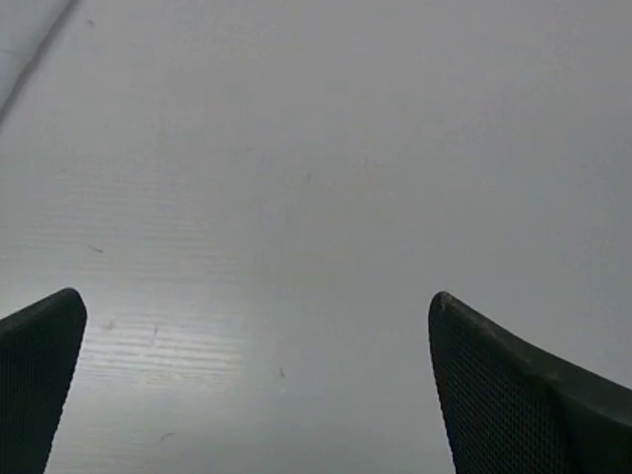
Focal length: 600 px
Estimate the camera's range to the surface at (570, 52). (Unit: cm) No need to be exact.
48
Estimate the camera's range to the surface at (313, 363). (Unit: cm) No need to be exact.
38
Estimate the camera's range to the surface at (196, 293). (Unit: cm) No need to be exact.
38
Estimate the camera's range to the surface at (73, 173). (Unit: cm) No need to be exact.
39
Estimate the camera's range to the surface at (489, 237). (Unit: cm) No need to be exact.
42
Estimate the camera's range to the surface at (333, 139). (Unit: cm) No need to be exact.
42
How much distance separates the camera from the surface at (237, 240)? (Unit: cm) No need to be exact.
39
